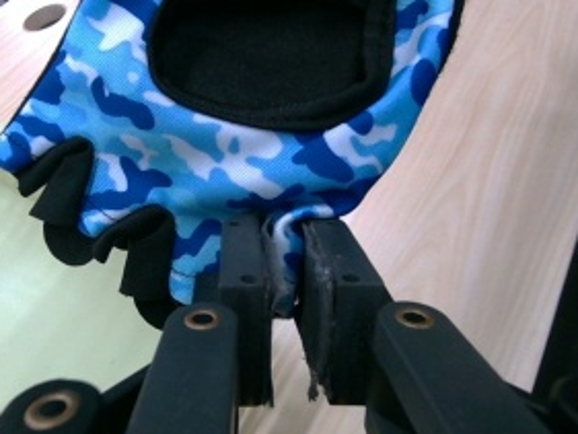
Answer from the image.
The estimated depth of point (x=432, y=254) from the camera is 25.1 centimetres.
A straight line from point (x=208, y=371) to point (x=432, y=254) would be 21.6 centimetres long.
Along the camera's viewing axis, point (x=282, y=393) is 21.9 centimetres out.
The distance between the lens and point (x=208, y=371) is 5.4 centimetres.
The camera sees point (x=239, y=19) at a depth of 10.3 centimetres.
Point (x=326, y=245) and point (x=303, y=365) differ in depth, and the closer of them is point (x=326, y=245).
